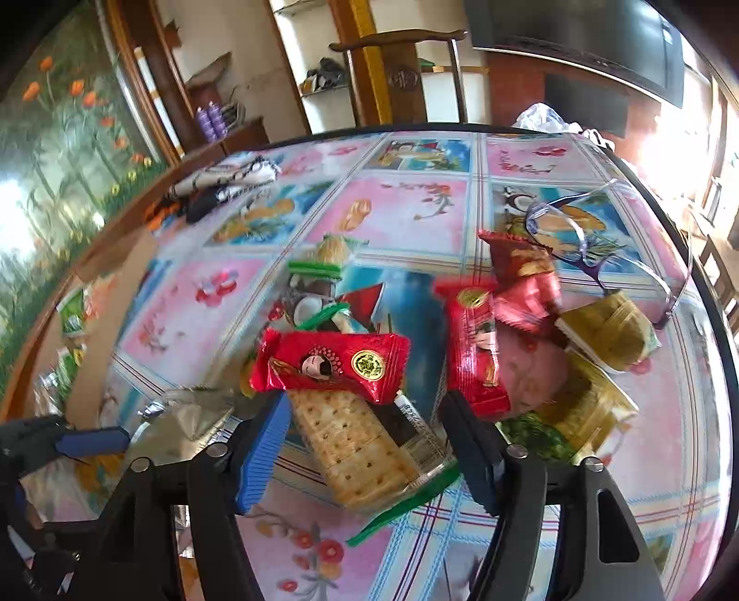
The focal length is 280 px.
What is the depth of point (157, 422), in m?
0.125
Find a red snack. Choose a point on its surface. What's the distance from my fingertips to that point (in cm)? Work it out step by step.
Where the fingertips would meet: pixel (367, 397), depth: about 12.9 cm
Red snack: pixel (363, 364), depth: about 10.6 cm
Forward = object depth - fingertip depth = 10.6 - 12.9 = -2.3 cm
Right of the fingertips: about -0.2 cm
Down from the fingertips: about -2.0 cm
Straight-line distance = sqrt(forward^2 + right^2 + down^2) = sqrt((-2.3)^2 + (-0.2)^2 + (-2.0)^2) = 3.1 cm
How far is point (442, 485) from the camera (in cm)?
9.1
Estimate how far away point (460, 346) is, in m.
0.125
